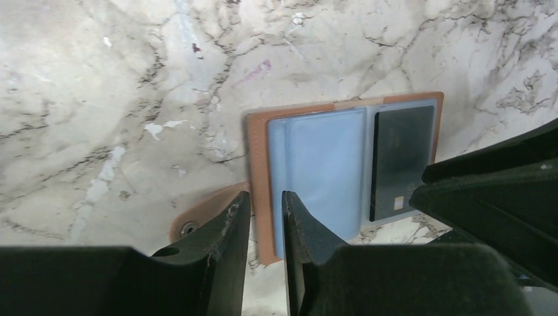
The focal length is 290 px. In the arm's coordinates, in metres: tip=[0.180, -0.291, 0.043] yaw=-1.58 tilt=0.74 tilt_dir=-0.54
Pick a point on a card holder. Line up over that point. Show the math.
Card holder: pixel (316, 164)
Spot straight below the gripper: (251, 183)
Gap right in the image ≈ 0.042 m
Gap up in the image ≈ 0.008 m
Image right, in the arm's axes = (cos(yaw), sin(yaw)) = (cos(-1.58), sin(-1.58)) = (-0.009, -1.000)
Image up, in the arm's axes = (-sin(yaw), cos(yaw)) = (1.000, -0.009)
Move = gap right * image right + gap up * image up = 0.042 * (-0.009, -1.000) + 0.008 * (1.000, -0.009) = (0.008, -0.042) m
Goal = tip + move = (0.180, -0.291) + (0.008, -0.042) = (0.188, -0.333) m
Length of the move = sqrt(0.008^2 + (-0.042)^2) = 0.043 m
Lined up before the move (within 0.02 m)? 0.043 >= 0.02, so no
